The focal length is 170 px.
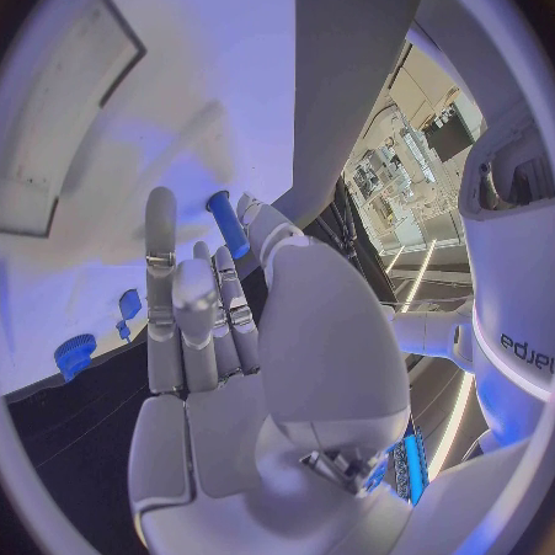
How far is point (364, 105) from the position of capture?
146mm

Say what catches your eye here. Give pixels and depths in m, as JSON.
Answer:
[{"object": "blue peg", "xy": [227, 223], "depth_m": 0.118}]

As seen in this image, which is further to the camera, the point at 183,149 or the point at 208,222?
the point at 208,222

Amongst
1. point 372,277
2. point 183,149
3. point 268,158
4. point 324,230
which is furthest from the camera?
point 372,277

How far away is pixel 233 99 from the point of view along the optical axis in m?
0.066

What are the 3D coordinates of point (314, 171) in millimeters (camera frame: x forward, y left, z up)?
(234, -57, 131)

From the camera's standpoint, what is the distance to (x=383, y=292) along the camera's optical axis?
1.396 m

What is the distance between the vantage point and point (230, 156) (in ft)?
0.335

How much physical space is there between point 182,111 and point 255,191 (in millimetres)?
115

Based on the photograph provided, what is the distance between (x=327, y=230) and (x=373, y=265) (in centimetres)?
104.5

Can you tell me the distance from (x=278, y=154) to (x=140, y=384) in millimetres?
987

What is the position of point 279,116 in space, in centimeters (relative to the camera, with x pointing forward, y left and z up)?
(9.8, -0.2, 9.2)

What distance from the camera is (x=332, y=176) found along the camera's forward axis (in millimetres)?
324

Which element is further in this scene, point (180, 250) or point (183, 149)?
point (180, 250)

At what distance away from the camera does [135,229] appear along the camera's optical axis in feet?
0.276

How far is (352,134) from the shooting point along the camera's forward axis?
201mm

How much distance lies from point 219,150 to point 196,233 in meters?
0.077

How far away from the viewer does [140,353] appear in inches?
26.45
